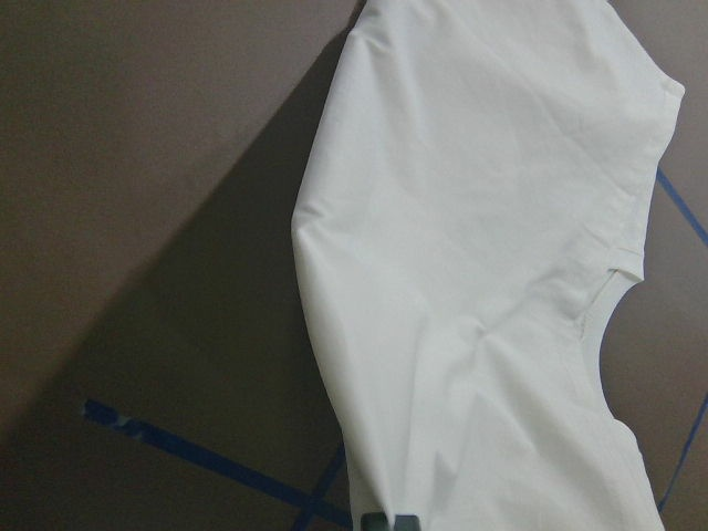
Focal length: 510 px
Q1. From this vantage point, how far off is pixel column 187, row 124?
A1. 27.6 cm

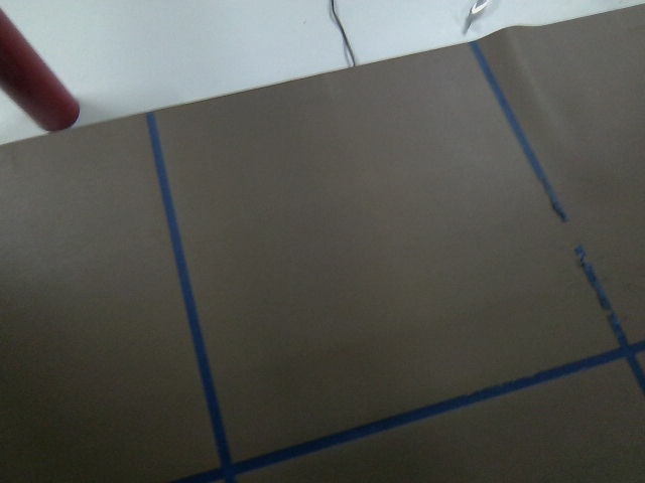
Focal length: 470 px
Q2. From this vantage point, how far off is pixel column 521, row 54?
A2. 56.9 cm

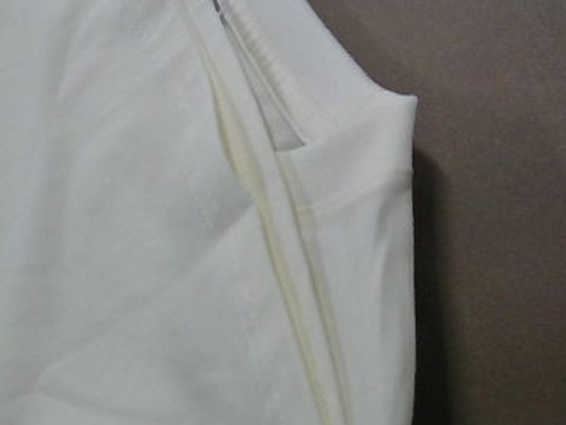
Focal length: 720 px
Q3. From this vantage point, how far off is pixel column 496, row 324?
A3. 20.1 cm

